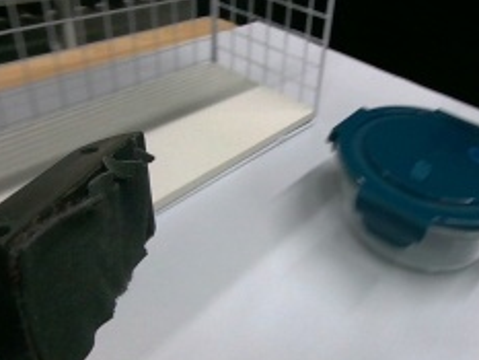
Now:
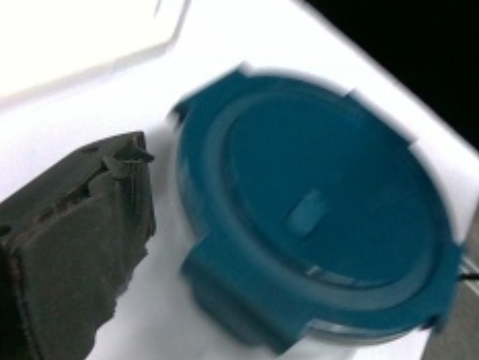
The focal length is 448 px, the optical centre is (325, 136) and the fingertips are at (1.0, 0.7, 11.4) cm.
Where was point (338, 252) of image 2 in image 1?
[447, 186]
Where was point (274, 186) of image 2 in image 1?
[398, 155]
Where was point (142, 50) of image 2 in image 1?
[296, 122]
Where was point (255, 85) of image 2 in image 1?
[375, 115]
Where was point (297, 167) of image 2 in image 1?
[409, 145]
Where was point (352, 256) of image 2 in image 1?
[457, 187]
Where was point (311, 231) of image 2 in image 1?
[426, 178]
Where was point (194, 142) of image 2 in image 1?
[346, 147]
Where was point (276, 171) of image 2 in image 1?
[397, 148]
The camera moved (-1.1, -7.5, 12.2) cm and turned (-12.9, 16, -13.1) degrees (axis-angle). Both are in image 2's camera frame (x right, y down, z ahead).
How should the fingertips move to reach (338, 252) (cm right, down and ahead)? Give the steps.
Same point in image 1: (447, 186)
Lens distortion: small
Without the rotation = (447, 186) rotated by (12.9, -16, 13.1) degrees = (317, 96)
Shift in y = 96 - 252 = -156 px
Pixels from centre = 96 - 136 = -40 px
Depth = (focal length * move down - pixels from centre * move ahead) / shift = (448 * (-7.5) - (-40) * 12.2) / (-156) = (-3360 - (-488)) / (-156) = -2872 / (-156) = 18.4 cm
Right of the camera = (x - centre x) * depth / focal length = (338 - 325) * 18.4 / 448 = 0.5 cm
Down from the camera = (y - centre y) * depth / focal length = (252 - 136) * 18.4 / 448 = 4.8 cm
From the fingertips = (right, down, depth) - fingertips = (0.5, 4.8, 18.4) - (1.0, 0.7, 11.4) = (-0.5, 4.1, 7.0) cm
Between the fingers? no
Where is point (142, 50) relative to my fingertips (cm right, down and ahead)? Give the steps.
Same point in image 1: (296, 122)
Lens distortion: small
Without the rotation = (296, 122) rotated by (12.9, -16, 13.1) degrees = (178, -7)
Shift in y = -7 - 50 = -57 px
Pixels from centre = -7 - 136 = -143 px
Depth = (focal length * move down - pixels from centre * move ahead) / shift = (448 * (-7.5) - (-143) * 12.2) / (-57) = (-3360 - (-1744.6)) / (-57) = -1615.4 / (-57) = 28.3 cm
Right of the camera = (x - centre x) * depth / focal length = (142 - 325) * 28.3 / 448 = -11.6 cm
Down from the camera = (y - centre y) * depth / focal length = (50 - 136) * 28.3 / 448 = -5.4 cm
From the fingertips = (right, down, depth) - fingertips = (-11.6, -5.4, 28.3) - (1.0, 0.7, 11.4) = (-12.6, -6.1, 16.9) cm
Between the fingers? no
